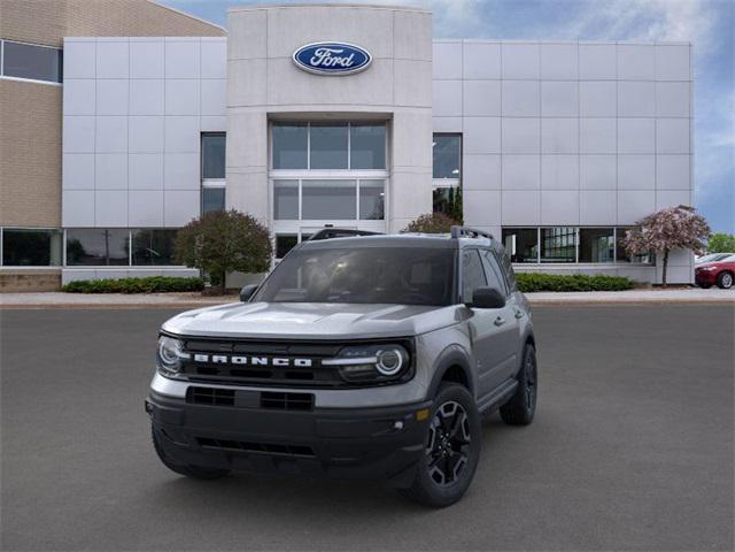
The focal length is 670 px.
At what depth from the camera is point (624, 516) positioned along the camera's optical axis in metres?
4.06

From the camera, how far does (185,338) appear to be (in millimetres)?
4078

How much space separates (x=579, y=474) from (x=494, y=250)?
227 cm

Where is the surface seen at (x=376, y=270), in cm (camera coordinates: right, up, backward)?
(7, 4, -515)

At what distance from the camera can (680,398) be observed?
7641mm

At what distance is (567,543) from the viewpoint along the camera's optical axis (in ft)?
12.1

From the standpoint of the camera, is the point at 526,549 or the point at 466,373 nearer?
the point at 526,549

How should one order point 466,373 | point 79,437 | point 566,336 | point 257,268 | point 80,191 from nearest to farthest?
point 466,373
point 79,437
point 566,336
point 257,268
point 80,191

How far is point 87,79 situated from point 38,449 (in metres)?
27.6

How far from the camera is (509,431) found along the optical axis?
20.3 ft

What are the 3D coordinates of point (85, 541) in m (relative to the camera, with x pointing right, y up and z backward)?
(-1.57, -1.48, -3.72)

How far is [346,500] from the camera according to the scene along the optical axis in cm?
430

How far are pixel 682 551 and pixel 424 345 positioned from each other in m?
1.77

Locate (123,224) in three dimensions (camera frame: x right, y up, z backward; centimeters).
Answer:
(-1080, 226, -2953)

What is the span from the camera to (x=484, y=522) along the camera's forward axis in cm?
395

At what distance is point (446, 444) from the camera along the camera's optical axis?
4266 mm

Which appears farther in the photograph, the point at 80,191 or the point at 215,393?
the point at 80,191

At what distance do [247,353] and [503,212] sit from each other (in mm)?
26757

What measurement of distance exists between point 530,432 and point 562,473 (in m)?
1.21

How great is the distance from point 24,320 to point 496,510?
16213mm

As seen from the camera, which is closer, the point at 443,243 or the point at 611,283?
the point at 443,243

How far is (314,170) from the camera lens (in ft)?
92.2

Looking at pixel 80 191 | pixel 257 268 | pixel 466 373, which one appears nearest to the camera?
pixel 466 373
